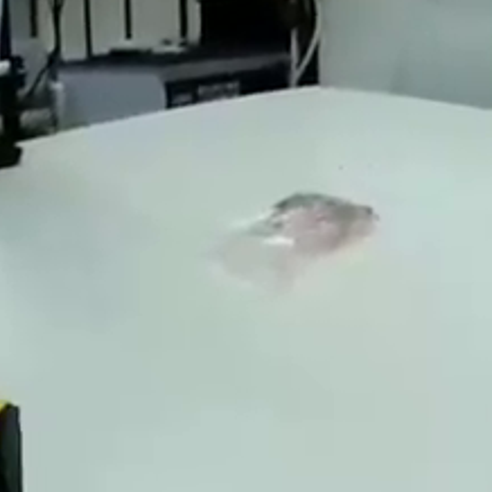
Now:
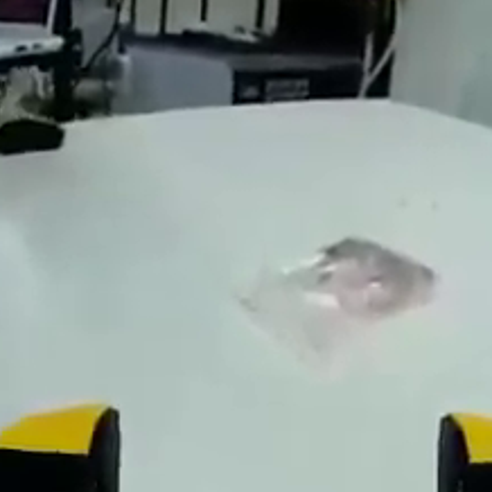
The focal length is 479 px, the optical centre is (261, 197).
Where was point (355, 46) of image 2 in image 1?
[280, 43]
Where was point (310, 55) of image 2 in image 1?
[237, 57]
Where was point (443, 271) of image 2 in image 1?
[383, 211]
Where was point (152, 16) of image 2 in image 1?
[78, 41]
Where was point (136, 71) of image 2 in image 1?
[69, 96]
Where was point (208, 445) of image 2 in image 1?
[201, 361]
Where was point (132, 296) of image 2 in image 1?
[111, 265]
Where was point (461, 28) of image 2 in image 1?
[381, 11]
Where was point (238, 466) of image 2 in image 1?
[229, 372]
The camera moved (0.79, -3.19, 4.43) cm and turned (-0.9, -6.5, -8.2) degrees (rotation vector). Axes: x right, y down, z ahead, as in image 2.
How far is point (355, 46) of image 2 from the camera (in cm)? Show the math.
Match in image 1: (280, 43)
Lens distortion: too large to triangulate
Depth by eye: about 272.8 cm
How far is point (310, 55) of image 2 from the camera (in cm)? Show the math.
Match in image 1: (237, 57)
Lens distortion: too large to triangulate
Depth by eye: about 249.2 cm
